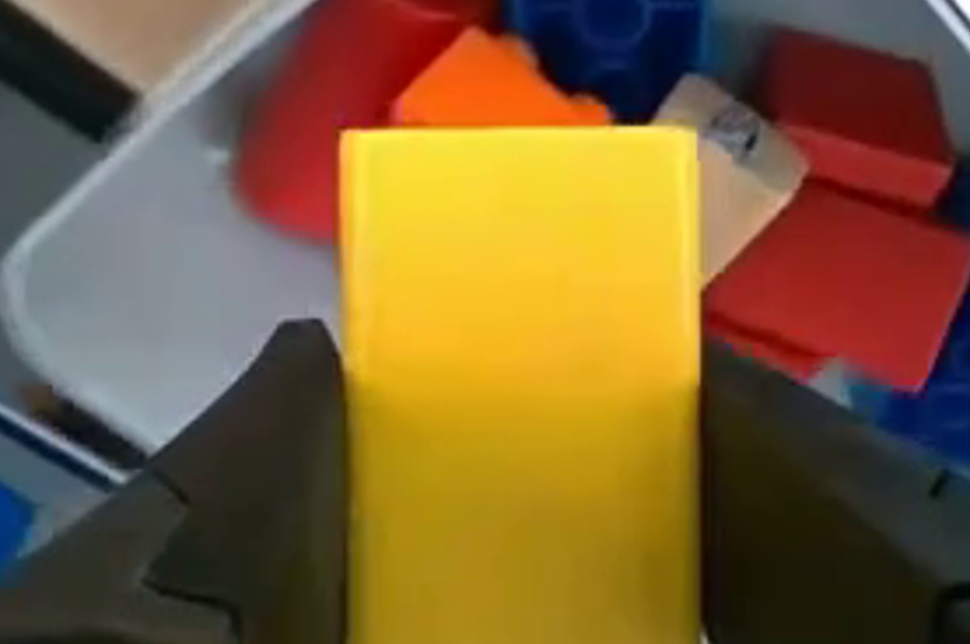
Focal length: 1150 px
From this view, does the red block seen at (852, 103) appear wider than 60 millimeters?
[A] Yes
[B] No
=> B
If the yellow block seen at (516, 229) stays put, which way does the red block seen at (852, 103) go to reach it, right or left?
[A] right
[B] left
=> B
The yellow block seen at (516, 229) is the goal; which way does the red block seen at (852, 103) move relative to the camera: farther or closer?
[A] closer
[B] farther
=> A
